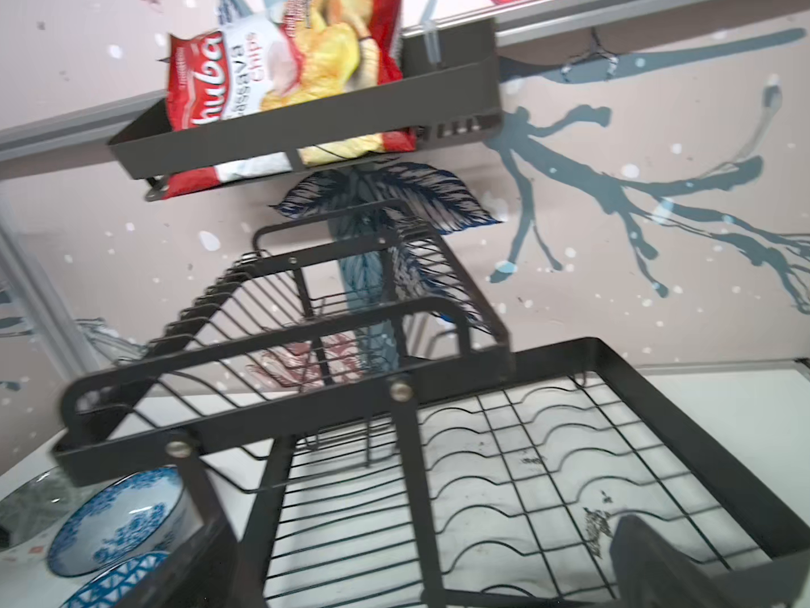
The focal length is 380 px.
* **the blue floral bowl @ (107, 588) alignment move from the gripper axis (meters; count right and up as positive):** [-0.271, -0.257]
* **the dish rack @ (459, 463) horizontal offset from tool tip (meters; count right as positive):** 0.041
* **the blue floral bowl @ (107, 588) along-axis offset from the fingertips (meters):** 0.135
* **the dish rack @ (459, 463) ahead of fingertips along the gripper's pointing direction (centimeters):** 24.1
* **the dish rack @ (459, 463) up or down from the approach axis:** down
